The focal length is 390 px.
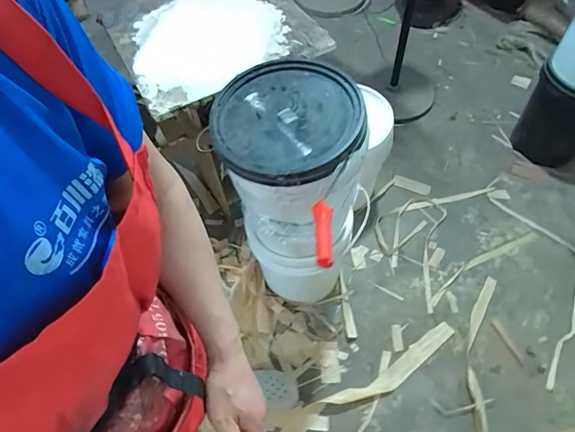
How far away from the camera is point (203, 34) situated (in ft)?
4.231

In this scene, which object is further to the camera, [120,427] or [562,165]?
[562,165]

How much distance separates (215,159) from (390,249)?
75.1 centimetres

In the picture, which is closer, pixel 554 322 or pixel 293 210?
pixel 293 210

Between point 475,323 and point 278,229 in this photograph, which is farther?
point 475,323

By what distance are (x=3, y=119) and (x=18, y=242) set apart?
0.213ft

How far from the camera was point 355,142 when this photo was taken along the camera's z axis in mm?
784

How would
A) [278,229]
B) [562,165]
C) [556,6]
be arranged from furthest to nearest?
[556,6] → [562,165] → [278,229]

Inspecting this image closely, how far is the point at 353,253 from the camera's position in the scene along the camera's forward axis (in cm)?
154.8

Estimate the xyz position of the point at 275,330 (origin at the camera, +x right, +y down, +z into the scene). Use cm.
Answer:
(-4.2, 39.6, 135.8)

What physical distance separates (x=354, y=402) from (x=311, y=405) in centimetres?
13.6

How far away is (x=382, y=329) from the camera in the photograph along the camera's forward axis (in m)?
1.360

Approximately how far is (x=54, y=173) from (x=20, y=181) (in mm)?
23

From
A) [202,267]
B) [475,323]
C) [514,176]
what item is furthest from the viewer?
[514,176]

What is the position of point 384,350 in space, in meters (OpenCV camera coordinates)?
(0.324, 0.448, 1.310)

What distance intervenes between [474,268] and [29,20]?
60.70 inches

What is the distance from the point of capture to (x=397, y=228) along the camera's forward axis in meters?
1.586

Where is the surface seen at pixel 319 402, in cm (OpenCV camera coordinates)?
(10.0, 58.3, 122.9)

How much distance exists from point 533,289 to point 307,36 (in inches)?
45.32

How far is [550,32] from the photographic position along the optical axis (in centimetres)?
232.4

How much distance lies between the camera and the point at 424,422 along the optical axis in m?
1.181

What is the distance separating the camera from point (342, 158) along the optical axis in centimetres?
77.5

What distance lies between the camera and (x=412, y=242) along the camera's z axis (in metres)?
1.543
